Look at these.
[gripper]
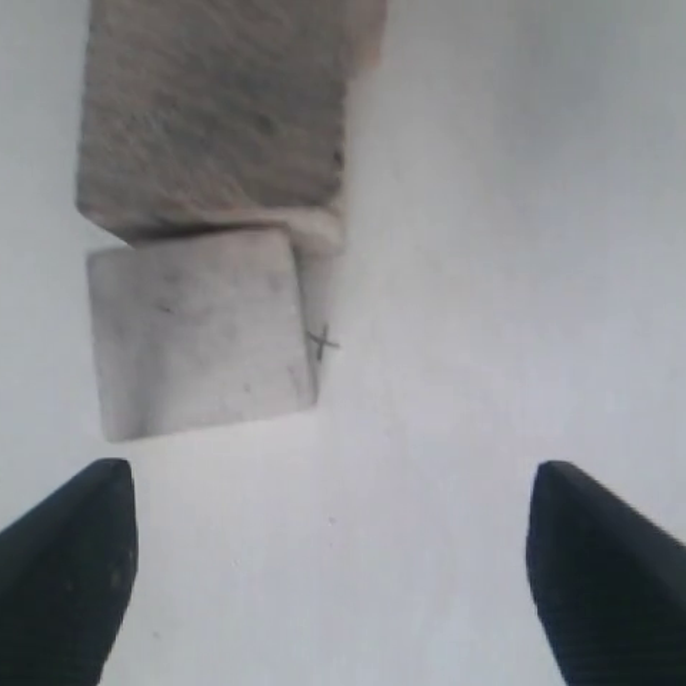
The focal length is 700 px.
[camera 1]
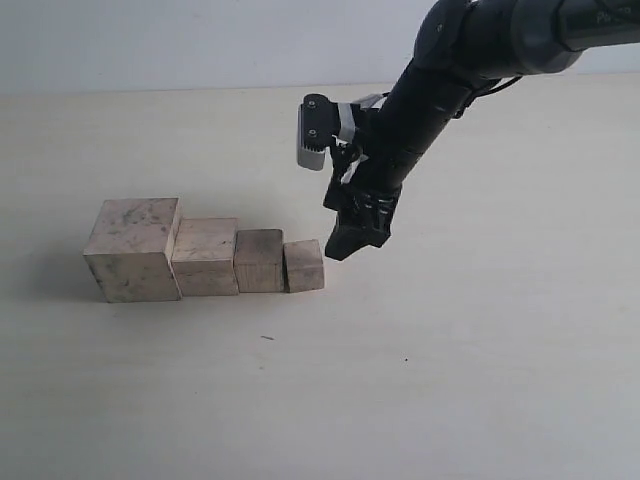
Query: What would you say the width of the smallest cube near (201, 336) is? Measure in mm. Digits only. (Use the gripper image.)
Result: 40
